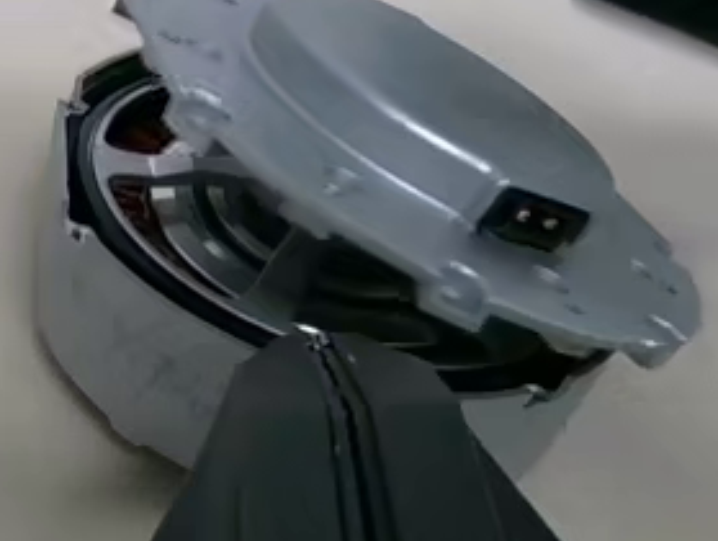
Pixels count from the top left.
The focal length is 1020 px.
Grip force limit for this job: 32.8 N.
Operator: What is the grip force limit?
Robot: 32.8 N
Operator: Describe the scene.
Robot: A round grey metal casing sits on a pale surface with its cover tilted partly off, showing parts inside. A small black two-pin socket is set in the cover. The dark jaws of a gripper reach in from the bottom of the view.
Operator: The housing seen at (160, 323) is it farther from camera than point (348, 441)?
Robot: Yep.
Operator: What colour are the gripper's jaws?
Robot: The gripper's jaws are black.
